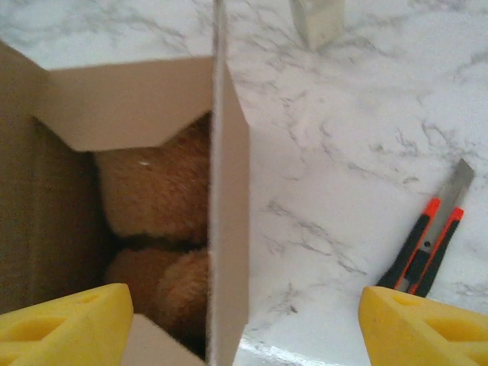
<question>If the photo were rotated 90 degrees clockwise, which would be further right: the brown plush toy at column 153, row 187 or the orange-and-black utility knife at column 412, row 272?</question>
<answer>the brown plush toy</answer>
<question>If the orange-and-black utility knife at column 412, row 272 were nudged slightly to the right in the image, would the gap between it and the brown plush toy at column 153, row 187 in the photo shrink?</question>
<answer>no</answer>
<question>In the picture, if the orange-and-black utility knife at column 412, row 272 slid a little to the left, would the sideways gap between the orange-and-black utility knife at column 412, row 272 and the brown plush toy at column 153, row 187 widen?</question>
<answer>no</answer>
